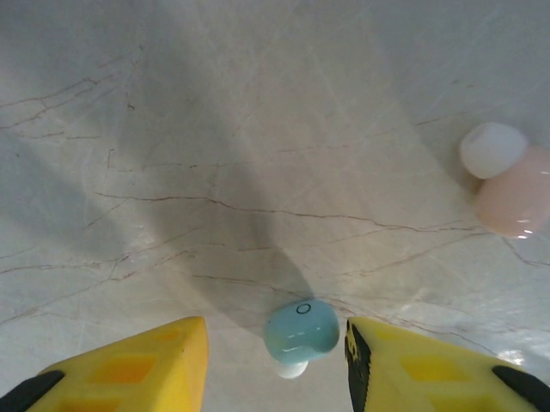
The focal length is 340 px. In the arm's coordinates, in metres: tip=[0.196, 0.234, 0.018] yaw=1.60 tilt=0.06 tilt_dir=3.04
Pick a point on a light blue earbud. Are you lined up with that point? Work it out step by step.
Light blue earbud: pixel (301, 329)
Where the gripper would land: (276, 334)
Error right in the image ~ 0.007 m
Error up in the image ~ 0.002 m
Image right, in the arm's axes = (cos(yaw), sin(yaw)) = (cos(1.60), sin(1.60)) = (-0.029, 1.000)
Image up, in the arm's axes = (-sin(yaw), cos(yaw)) = (-1.000, -0.029)
Move = error right * image right + error up * image up = 0.007 * (-0.029, 1.000) + 0.002 * (-1.000, -0.029) = (-0.002, 0.007) m
New position = tip + move = (0.196, 0.234) + (-0.002, 0.007) = (0.194, 0.241) m
Distance to move = sqrt((-0.002)**2 + 0.007**2) = 0.007 m
Lined up (within 0.02 m)? 0.007 < 0.02, so yes
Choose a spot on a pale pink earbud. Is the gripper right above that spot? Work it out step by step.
Pale pink earbud: pixel (516, 204)
Where the gripper would land: (276, 334)
Error right in the image ~ 0.055 m
Error up in the image ~ 0.038 m
Image right, in the arm's axes = (cos(yaw), sin(yaw)) = (cos(1.60), sin(1.60)) = (-0.029, 1.000)
Image up, in the arm's axes = (-sin(yaw), cos(yaw)) = (-1.000, -0.029)
Move = error right * image right + error up * image up = 0.055 * (-0.029, 1.000) + 0.038 * (-1.000, -0.029) = (-0.040, 0.054) m
New position = tip + move = (0.196, 0.234) + (-0.040, 0.054) = (0.156, 0.288) m
Distance to move = sqrt((-0.040)**2 + 0.054**2) = 0.067 m
Lined up (within 0.02 m)? 0.067 >= 0.02, so no
